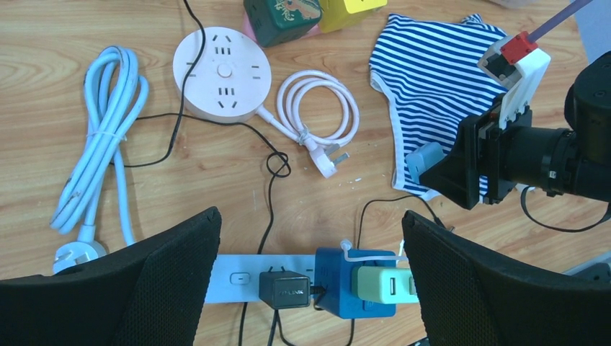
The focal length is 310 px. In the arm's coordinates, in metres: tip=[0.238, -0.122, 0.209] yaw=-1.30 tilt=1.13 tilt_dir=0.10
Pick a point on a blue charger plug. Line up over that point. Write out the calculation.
Blue charger plug: at (333, 268)
Where the gripper would land: (246, 232)
Error right in the picture ≈ 0.071 m
Error up in the picture ≈ -0.032 m
Picture right, in the arm's axes = (cos(yaw), sin(yaw)) = (cos(-1.30), sin(-1.30)) = (0.267, -0.964)
Picture up, in the arm's axes = (-sin(yaw), cos(yaw)) = (0.964, 0.267)
Move = error right · picture right + error up · picture up = 0.071 · (0.267, -0.964) + (-0.032) · (0.964, 0.267) = (-0.012, -0.077) m
Goal = tip + move = (0.238, -0.122) + (-0.012, -0.077) = (0.226, -0.199) m
Length of the move = √((-0.012)² + (-0.077)²) = 0.078 m
Already lined up (within 0.02 m)? 0.078 ≥ 0.02, so no
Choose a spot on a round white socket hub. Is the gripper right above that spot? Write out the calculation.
Round white socket hub: at (228, 86)
Where the gripper would land: (246, 232)
Error right in the picture ≈ -0.035 m
Error up in the picture ≈ 0.148 m
Picture right, in the arm's axes = (cos(yaw), sin(yaw)) = (cos(-1.30), sin(-1.30)) = (0.267, -0.964)
Picture up, in the arm's axes = (-sin(yaw), cos(yaw)) = (0.964, 0.267)
Move = error right · picture right + error up · picture up = -0.035 · (0.267, -0.964) + 0.148 · (0.964, 0.267) = (0.133, 0.073) m
Goal = tip + move = (0.238, -0.122) + (0.133, 0.073) = (0.371, -0.049) m
Length of the move = √(0.133² + 0.073²) = 0.152 m
Lined up (within 0.02 m)? 0.152 ≥ 0.02, so no
